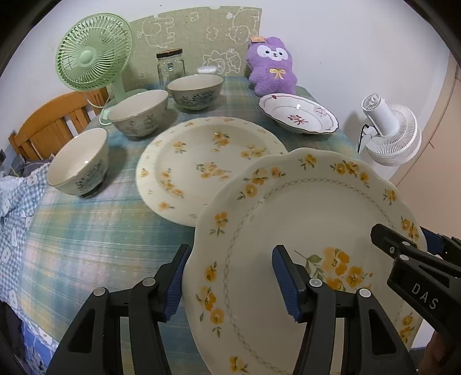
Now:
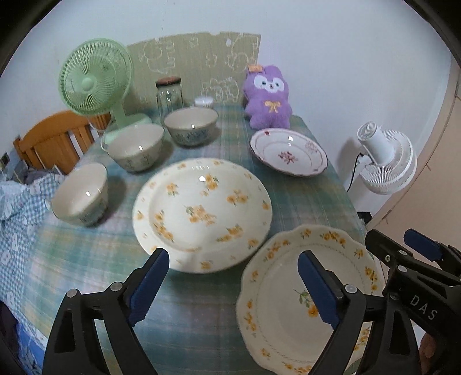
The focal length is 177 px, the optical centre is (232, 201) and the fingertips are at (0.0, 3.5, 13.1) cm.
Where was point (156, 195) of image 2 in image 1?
[162, 153]
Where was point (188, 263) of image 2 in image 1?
[202, 216]
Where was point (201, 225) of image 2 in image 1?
[214, 180]
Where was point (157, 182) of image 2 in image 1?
[162, 140]
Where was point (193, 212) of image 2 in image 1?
[204, 168]
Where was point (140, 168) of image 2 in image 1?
[143, 132]
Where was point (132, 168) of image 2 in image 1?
[135, 131]
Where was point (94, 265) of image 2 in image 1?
[91, 237]
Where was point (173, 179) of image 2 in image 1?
[180, 137]
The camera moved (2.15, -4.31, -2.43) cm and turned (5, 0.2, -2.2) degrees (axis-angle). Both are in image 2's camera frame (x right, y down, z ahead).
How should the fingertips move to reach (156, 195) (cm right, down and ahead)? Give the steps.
Same point in image 1: (162, 153)
Lens distortion: too large to triangulate
Depth by eye ≈ 26.2 cm
Right of the camera ≈ -12.1 cm
Down from the camera ≈ -0.9 cm
Offset = (right, down, depth) − fingertips = (-12.1, -0.9, 26.2) − (0.0, 3.5, 13.1) = (-12.1, -4.4, 13.1) cm
Would closing now pinch that exact spot? no
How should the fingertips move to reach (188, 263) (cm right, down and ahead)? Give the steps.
Same point in image 1: (202, 216)
Lens distortion: too large to triangulate
Depth by eye ≈ 19.2 cm
Right of the camera ≈ -5.0 cm
Down from the camera ≈ 7.2 cm
Offset = (right, down, depth) − fingertips = (-5.0, 7.2, 19.2) − (0.0, 3.5, 13.1) = (-5.0, 3.7, 6.1) cm
Would closing now pinch that exact spot? no
